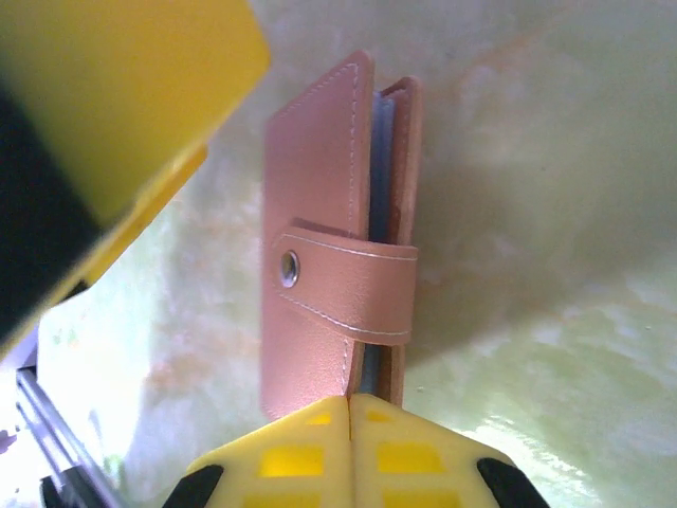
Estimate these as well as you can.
Question: farther from camera: the spot at [79, 336] or the spot at [428, 253]?
Answer: spot at [79, 336]

Question: Where along the depth axis is the reddish-brown card holder located at [317, 201], counting from the camera (millimeters)? Leave out the unit.
Answer: 106

Question: If you stretched a string from the reddish-brown card holder located at [317, 201] straight to the spot at [313, 486], how long would it be (millimeters)? Leave out the unit.
Answer: 66

Question: What depth would a depth sensor at the camera report for the spot at [24, 366] (millimeters)? Leave out the unit.
Answer: 501

Question: Tell me the distance between the spot at [433, 201] and the spot at [24, 366]. Give it in millimeters. Leave out the unit.
Answer: 584

Question: Looking at this photo, is the spot at [433, 201] or the spot at [313, 486] farther from where the picture was taken?
Answer: spot at [433, 201]

Question: Any idea how far the spot at [628, 212] is from the spot at [79, 336] (millimeters)? Leave out the unit.
Answer: 392

